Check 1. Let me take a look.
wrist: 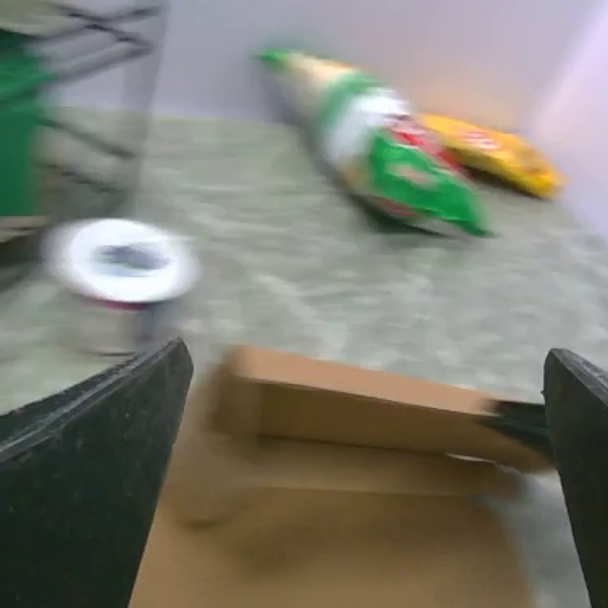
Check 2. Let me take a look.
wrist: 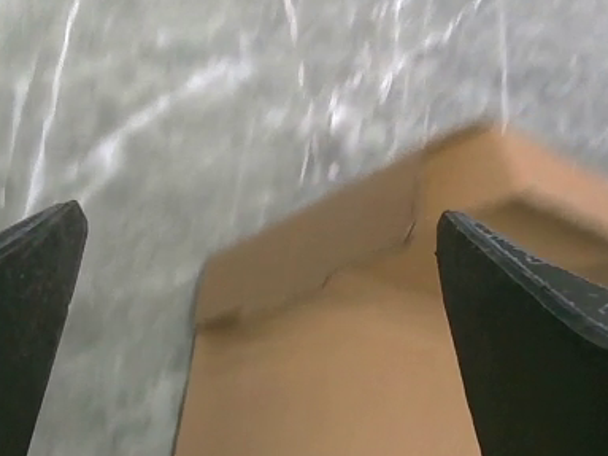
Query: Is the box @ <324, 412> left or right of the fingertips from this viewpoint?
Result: right
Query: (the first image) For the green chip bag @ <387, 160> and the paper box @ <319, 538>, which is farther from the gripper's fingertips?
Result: green chip bag
